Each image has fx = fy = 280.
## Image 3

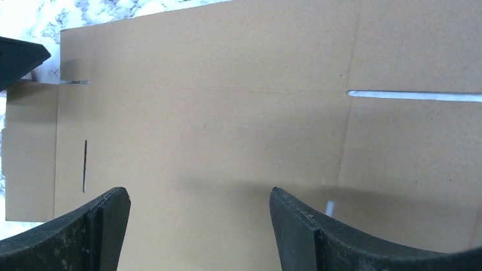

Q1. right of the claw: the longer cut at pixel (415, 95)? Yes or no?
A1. yes

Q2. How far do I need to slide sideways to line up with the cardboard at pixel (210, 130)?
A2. About 0.7 centimetres right, I think.

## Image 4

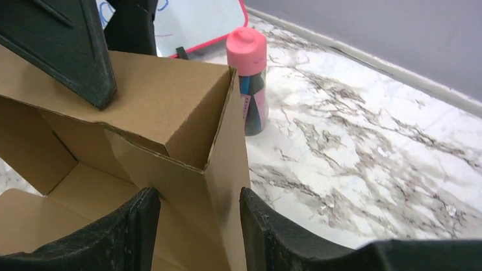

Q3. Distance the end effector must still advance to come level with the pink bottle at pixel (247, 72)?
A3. Approx. 17.7 centimetres.

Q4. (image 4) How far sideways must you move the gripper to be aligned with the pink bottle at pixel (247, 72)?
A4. Close to 4.7 centimetres right.

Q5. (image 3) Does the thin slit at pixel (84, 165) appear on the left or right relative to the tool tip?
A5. Left for the thin slit at pixel (84, 165).

